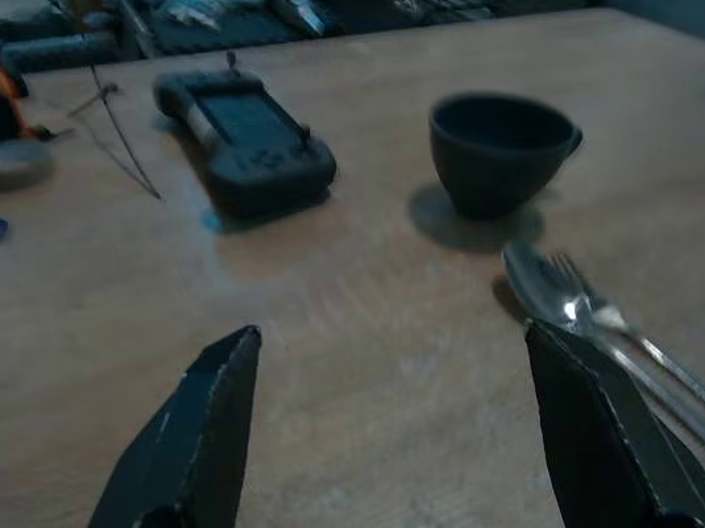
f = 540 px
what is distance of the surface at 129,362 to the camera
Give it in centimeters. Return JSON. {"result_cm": 27.1}
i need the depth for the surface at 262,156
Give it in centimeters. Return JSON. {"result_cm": 36.4}
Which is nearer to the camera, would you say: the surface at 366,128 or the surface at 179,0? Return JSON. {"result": "surface at 366,128"}
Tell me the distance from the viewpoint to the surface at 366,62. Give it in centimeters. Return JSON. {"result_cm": 58.3}
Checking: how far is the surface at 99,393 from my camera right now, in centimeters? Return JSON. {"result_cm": 25.7}
